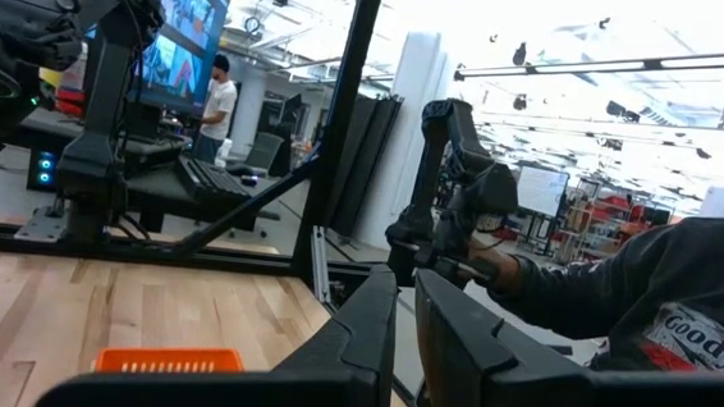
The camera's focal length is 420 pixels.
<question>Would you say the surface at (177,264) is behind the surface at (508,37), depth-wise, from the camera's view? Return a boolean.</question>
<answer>false</answer>
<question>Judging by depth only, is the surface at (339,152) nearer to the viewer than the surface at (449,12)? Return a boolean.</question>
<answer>true</answer>
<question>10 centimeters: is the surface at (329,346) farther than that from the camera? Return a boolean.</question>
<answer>false</answer>
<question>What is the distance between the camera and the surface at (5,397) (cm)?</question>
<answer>30.8</answer>
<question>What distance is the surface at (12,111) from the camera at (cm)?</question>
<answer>38.0</answer>
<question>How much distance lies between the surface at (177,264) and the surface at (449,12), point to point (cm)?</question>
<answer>399.9</answer>
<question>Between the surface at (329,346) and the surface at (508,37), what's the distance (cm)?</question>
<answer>470.3</answer>
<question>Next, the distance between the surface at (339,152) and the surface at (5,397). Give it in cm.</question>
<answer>49.1</answer>
